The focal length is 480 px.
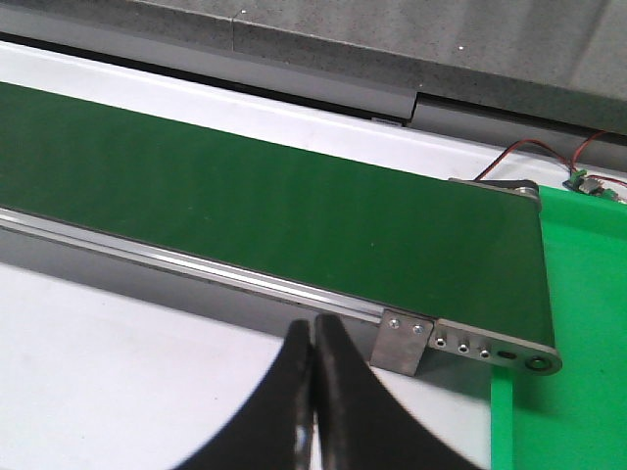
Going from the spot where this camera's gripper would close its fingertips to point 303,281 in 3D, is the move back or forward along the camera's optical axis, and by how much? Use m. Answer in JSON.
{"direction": "forward", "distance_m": 0.210}

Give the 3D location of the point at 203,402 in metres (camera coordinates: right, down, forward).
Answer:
(-0.073, 0.122, 0.331)

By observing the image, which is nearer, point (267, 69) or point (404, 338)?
point (404, 338)

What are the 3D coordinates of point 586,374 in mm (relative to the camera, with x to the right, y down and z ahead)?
(207, 113, 365)

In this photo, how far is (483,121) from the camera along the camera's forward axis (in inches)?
22.28

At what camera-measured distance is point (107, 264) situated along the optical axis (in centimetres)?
38.0

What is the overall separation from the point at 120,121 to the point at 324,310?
0.254m

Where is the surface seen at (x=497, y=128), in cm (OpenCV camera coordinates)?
(21.8, -11.1, 56.7)

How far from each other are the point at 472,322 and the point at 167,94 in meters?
0.457

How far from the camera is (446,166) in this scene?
54.1 cm

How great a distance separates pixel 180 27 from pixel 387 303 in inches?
16.60

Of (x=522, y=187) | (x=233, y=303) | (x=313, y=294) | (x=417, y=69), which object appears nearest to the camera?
(x=313, y=294)

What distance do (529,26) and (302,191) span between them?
0.419 metres

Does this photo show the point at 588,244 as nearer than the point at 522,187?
No

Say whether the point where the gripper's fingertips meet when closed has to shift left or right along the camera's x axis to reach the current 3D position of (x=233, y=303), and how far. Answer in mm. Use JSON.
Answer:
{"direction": "left", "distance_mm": 60}

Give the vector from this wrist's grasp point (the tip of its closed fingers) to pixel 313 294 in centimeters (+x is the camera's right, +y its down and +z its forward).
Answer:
(-0.1, 1.6, 20.9)

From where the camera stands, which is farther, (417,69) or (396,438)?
(417,69)

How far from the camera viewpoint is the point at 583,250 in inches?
18.16

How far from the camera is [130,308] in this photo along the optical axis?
37.8 cm

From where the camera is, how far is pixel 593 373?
1.202ft

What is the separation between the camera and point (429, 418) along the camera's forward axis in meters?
0.336

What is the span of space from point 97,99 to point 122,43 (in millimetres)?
87

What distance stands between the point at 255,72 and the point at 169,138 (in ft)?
0.699

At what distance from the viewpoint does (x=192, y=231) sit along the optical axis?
0.348m

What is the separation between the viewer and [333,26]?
0.553 m

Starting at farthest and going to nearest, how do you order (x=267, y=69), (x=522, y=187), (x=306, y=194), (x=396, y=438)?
(x=267, y=69), (x=522, y=187), (x=306, y=194), (x=396, y=438)

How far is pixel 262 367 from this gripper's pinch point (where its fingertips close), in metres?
0.251
